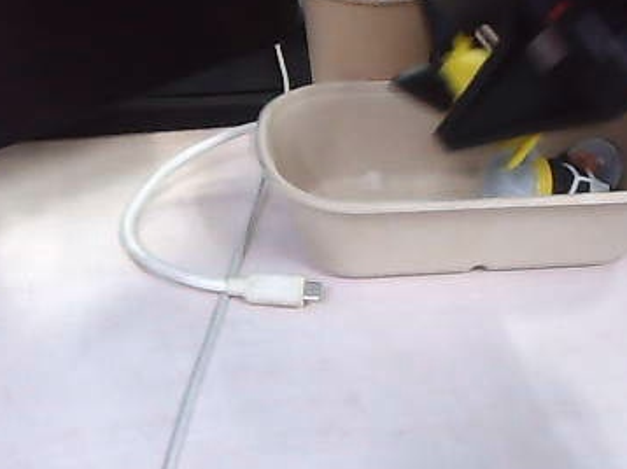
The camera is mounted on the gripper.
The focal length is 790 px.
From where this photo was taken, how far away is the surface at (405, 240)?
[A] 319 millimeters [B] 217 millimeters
A
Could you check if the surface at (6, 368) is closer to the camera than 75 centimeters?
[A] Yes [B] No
A
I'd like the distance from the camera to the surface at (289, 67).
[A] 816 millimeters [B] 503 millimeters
B
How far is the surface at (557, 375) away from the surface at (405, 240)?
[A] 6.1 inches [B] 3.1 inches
B
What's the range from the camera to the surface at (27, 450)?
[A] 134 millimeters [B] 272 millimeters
B
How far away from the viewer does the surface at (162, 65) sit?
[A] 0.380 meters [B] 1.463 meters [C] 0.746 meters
A
